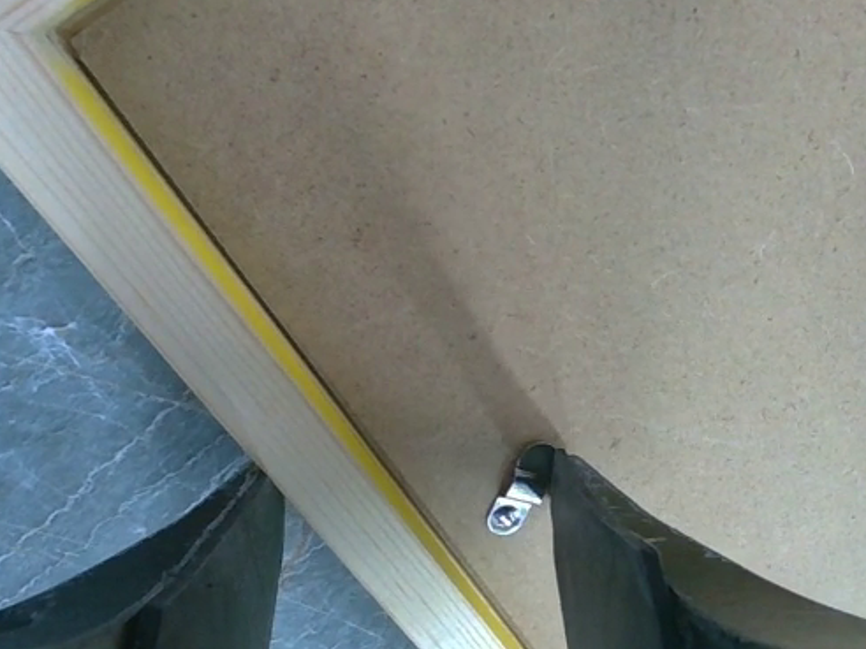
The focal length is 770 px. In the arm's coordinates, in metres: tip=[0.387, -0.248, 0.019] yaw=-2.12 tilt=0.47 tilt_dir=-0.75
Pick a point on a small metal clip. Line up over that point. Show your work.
Small metal clip: pixel (528, 484)
Going straight down, the gripper lands at: (417, 464)
Error right in the image ~ 0.023 m
Error up in the image ~ -0.005 m
Image right, in the arm's axes = (cos(yaw), sin(yaw)) = (cos(-2.12), sin(-2.12)) = (-0.522, -0.853)
Image up, in the arm's axes = (-sin(yaw), cos(yaw)) = (0.853, -0.522)
Move = error right * image right + error up * image up = 0.023 * (-0.522, -0.853) + (-0.005) * (0.853, -0.522) = (-0.016, -0.017) m
Goal = tip + move = (0.387, -0.248) + (-0.016, -0.017) = (0.371, -0.265) m
Length of the move = sqrt((-0.016)**2 + (-0.017)**2) = 0.023 m
Lined up to begin with (within 0.02 m)? 0.023 >= 0.02, so no
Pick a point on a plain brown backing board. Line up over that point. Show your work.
Plain brown backing board: pixel (704, 218)
Going straight down, the gripper lands at: (417, 464)
Error right in the image ~ 0.051 m
Error up in the image ~ 0.050 m
Image right, in the arm's axes = (cos(yaw), sin(yaw)) = (cos(-2.12), sin(-2.12)) = (-0.522, -0.853)
Image up, in the arm's axes = (-sin(yaw), cos(yaw)) = (0.853, -0.522)
Move = error right * image right + error up * image up = 0.051 * (-0.522, -0.853) + 0.050 * (0.853, -0.522) = (0.016, -0.070) m
Goal = tip + move = (0.387, -0.248) + (0.016, -0.070) = (0.403, -0.318) m
Length of the move = sqrt(0.016**2 + (-0.070)**2) = 0.072 m
Lined up to begin with (within 0.02 m)? 0.072 >= 0.02, so no
